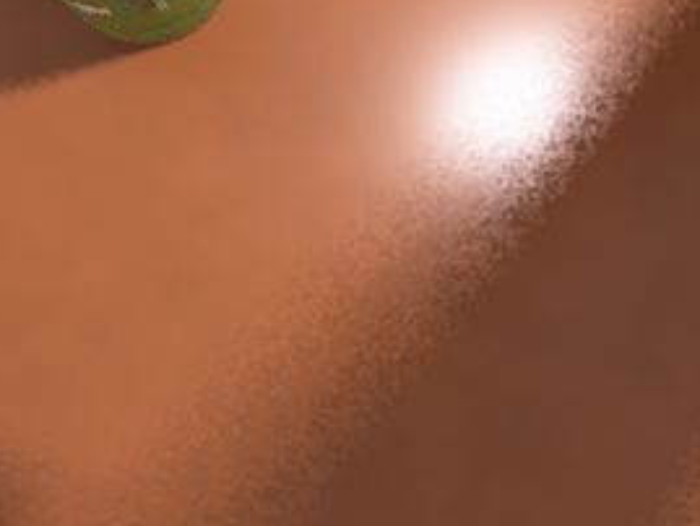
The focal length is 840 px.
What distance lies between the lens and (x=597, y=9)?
308 millimetres

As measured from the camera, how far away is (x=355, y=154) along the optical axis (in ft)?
1.011

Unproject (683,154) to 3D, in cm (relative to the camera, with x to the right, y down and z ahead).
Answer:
(12.3, -4.0, 30.9)

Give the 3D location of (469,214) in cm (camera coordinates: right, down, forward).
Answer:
(4.4, -1.8, 30.9)

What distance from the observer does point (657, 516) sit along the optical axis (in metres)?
0.312

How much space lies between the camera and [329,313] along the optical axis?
310 mm

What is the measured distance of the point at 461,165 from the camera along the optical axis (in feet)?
1.012

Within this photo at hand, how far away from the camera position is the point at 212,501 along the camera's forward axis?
311 mm

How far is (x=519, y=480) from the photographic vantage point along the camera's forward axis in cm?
31.1

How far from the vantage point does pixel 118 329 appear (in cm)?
30.9

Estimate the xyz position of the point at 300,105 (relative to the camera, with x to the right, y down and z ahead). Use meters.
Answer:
(-0.018, -0.058, 0.308)

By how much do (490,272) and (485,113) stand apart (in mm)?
59

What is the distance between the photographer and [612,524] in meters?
0.312
